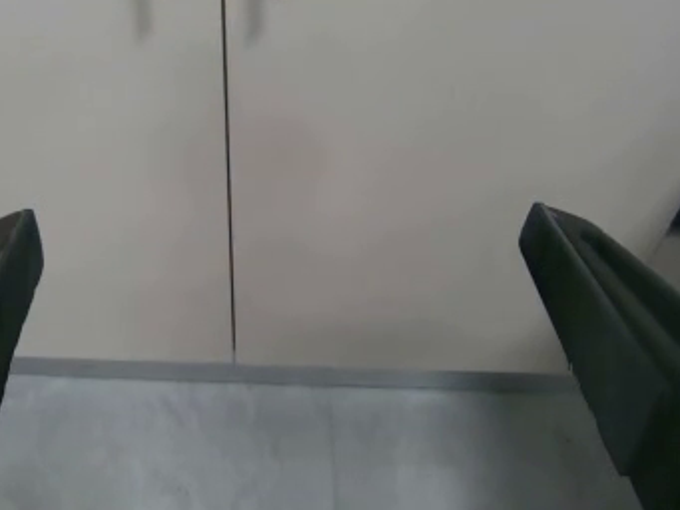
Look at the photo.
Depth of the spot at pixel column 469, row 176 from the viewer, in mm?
I'd estimate 629 mm.
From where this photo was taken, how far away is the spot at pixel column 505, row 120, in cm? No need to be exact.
Its depth is about 59 cm.
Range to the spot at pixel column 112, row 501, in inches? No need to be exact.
That's 31 in.
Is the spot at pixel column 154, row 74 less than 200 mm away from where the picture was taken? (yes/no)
No
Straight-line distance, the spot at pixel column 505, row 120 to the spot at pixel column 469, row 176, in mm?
The distance is about 64 mm.
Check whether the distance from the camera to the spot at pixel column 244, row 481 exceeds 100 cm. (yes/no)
No
